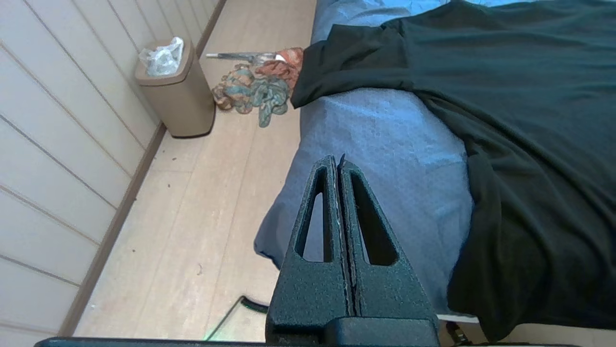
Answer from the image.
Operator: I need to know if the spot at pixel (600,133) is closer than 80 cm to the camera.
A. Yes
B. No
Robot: A. Yes
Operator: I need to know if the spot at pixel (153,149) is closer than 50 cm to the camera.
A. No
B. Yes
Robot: A. No
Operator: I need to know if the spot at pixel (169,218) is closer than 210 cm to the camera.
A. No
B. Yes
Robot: B. Yes
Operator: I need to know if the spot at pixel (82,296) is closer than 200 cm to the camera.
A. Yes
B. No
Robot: A. Yes
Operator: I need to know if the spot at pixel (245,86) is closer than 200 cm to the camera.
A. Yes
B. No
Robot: A. Yes
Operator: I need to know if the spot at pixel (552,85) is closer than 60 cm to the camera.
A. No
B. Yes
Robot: B. Yes
